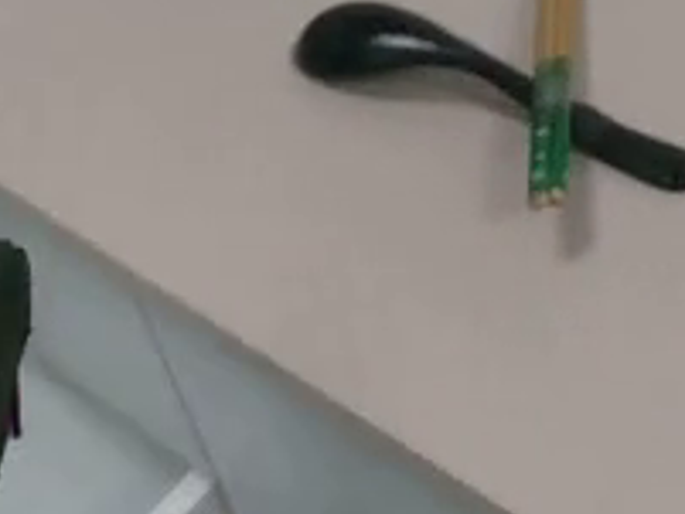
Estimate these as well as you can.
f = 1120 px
Query: What's the camera depth reading for the surface at (192,90)? Give it in mm. Roughly is fine. Answer in a sentence.
Result: Along the camera's viewing axis, the surface at (192,90) is 427 millimetres out.
Query: Guess how far the surface at (144,277) is from the lens. Give it in mm. Roughly is fine. Answer in a sentence.
Result: Measured from the camera, the surface at (144,277) is 371 millimetres away.
Query: what is distance of the surface at (386,110) to the camera
Give it in mm. Roughly is fine. Answer in a sentence.
Result: The estimated depth of the surface at (386,110) from the camera is 412 millimetres.
